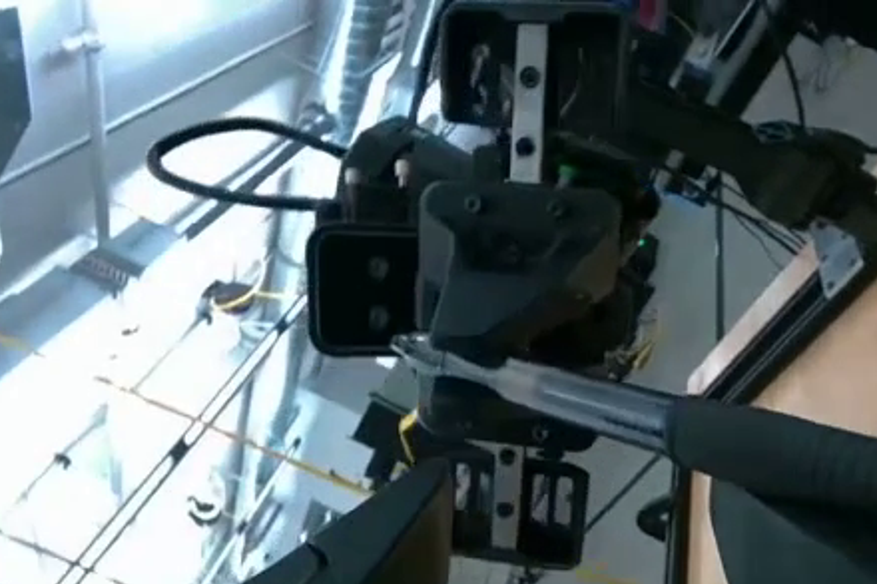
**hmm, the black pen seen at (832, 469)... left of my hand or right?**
Right

